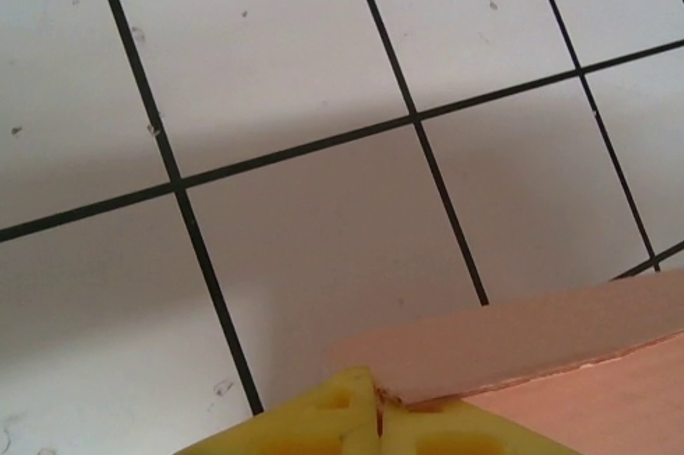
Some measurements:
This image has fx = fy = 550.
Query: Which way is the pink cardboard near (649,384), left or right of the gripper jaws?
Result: Right!
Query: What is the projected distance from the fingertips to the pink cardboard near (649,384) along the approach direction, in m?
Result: Looks like 0.029 metres.
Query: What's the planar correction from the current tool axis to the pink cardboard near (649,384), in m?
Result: Shift 0.066 metres to the right and 0.024 metres down.
